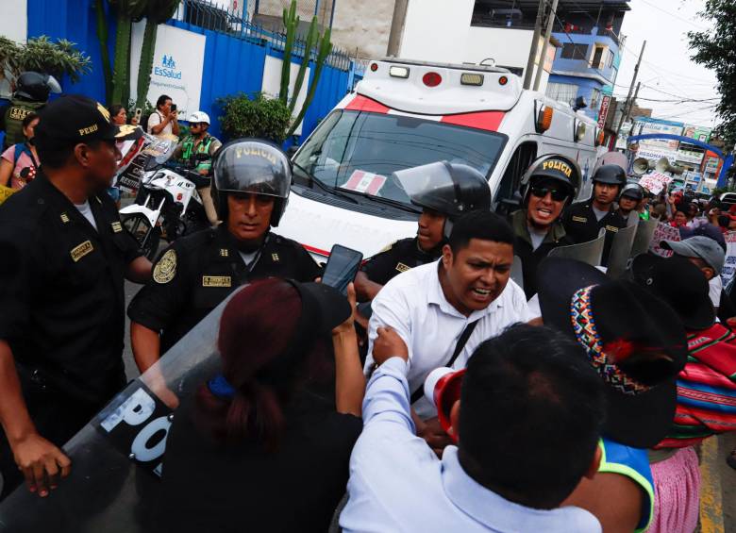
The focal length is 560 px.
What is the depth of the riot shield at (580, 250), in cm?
362.7
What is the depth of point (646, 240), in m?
5.50
